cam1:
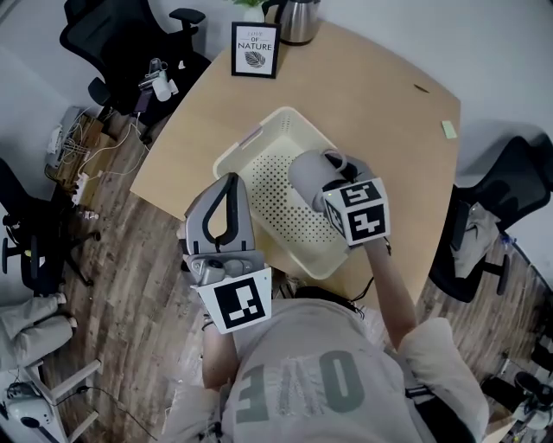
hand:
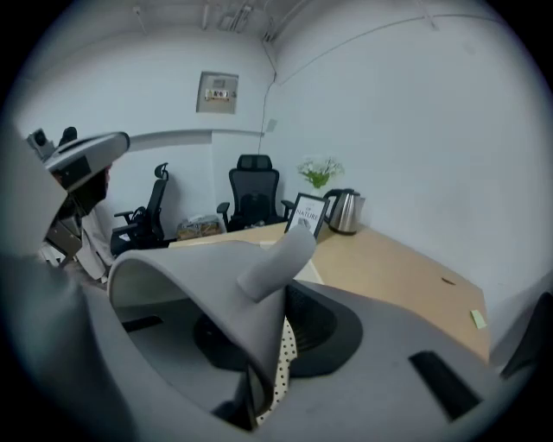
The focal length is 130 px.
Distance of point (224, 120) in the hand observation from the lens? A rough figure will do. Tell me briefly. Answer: Roughly 1.3 m.
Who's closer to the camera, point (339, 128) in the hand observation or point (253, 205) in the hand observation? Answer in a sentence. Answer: That's point (339, 128) in the hand observation.
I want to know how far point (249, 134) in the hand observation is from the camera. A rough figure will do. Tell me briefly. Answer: Around 1.5 m.
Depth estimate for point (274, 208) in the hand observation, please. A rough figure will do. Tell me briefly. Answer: Looks like 1.5 m.
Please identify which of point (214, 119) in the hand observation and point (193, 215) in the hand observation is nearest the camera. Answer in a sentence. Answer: Pretty sure it's point (214, 119) in the hand observation.
